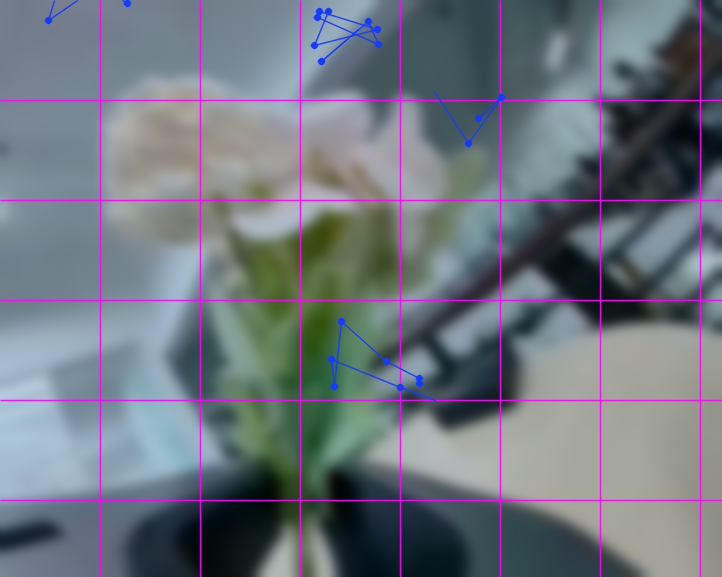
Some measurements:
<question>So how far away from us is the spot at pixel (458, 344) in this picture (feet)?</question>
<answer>16.9 feet from the camera.</answer>
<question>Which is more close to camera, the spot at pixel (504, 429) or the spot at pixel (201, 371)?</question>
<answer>The spot at pixel (504, 429) is nearer.</answer>
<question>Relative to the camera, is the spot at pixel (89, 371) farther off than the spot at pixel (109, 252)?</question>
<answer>no</answer>
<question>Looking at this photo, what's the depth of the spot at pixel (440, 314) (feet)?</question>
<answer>The depth is 3.5 feet.</answer>
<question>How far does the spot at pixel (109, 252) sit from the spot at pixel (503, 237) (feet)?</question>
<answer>23.1 feet or so.</answer>
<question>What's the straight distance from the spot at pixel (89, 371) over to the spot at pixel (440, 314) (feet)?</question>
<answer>I get 9.1 feet.</answer>
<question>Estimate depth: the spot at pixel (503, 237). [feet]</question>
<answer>19.0 feet.</answer>
